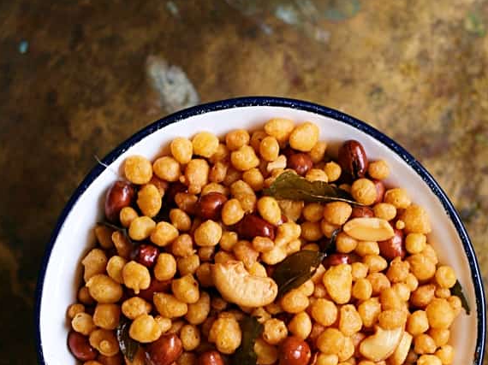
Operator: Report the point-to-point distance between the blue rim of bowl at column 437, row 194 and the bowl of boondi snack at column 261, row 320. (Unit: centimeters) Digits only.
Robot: 7.2
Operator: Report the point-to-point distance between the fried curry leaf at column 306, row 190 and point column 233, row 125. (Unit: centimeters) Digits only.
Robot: 3.4
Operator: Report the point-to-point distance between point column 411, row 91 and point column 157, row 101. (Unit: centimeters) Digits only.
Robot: 9.3
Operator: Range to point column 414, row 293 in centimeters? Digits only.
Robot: 43.7
